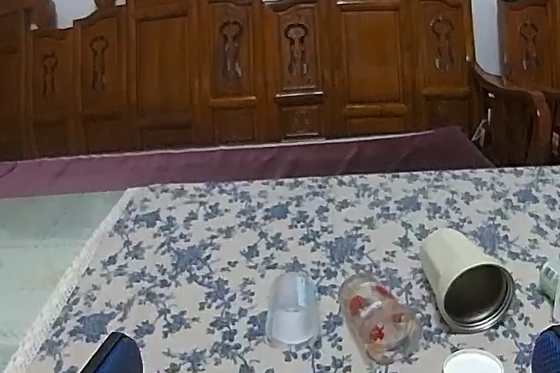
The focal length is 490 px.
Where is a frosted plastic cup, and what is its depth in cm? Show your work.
Location: (292, 324)
Edge pixels: (292, 271), (292, 347)
Size in the image = 347 - 271 = 76 px
Physical size ~ 8.9 cm
Distance = focal length * physical size / size in the image = 490 * 8.9 / 76 = 57.4 cm
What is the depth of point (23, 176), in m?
1.392
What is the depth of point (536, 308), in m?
0.575
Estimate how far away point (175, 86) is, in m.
1.570
